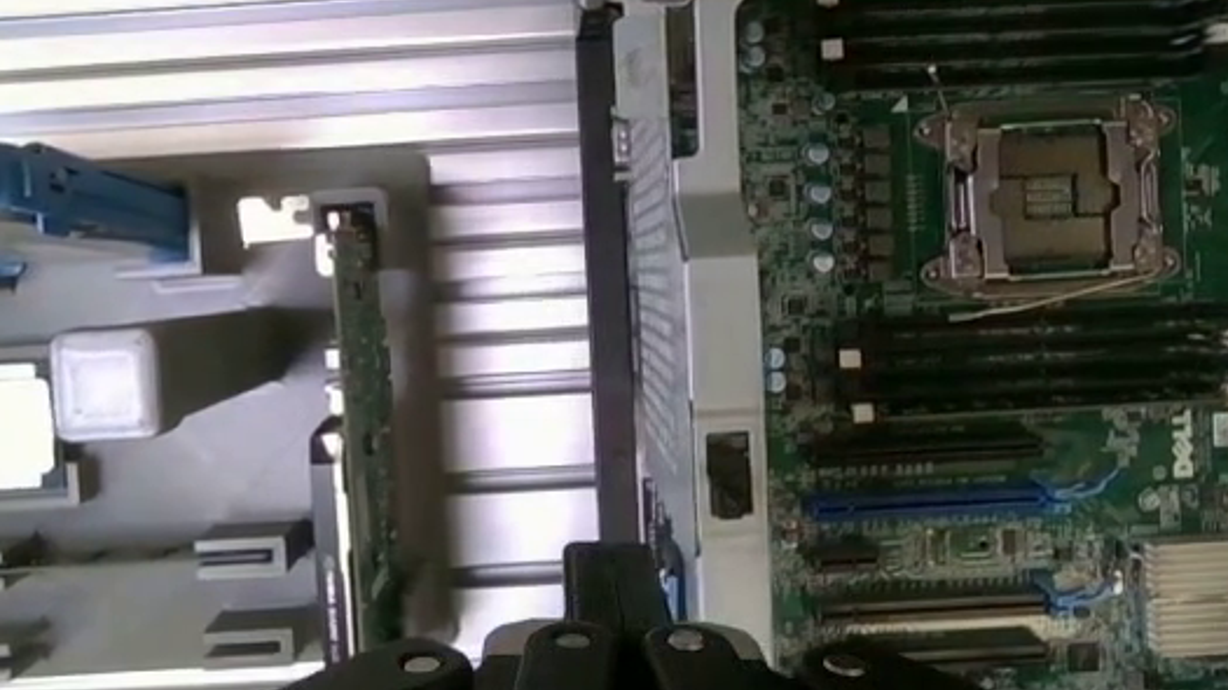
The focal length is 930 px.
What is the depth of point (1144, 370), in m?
0.354
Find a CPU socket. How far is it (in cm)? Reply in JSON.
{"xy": [1049, 183], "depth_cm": 35.3}
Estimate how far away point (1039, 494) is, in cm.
35.1
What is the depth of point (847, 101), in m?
0.354
